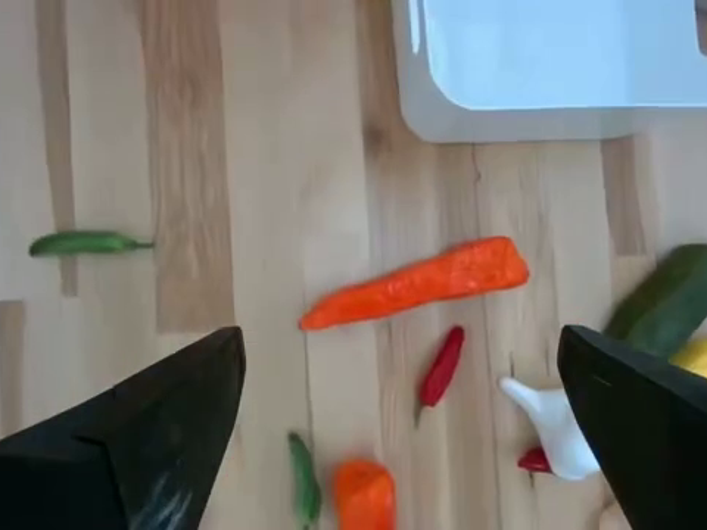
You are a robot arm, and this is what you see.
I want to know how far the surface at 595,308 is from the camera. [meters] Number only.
0.338

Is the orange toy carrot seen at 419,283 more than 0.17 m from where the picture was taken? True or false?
True

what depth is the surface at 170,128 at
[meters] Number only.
0.296

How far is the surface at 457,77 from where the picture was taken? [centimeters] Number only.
32.7

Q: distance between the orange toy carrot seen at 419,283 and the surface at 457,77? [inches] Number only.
5.8

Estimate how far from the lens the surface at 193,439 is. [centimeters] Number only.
8.1

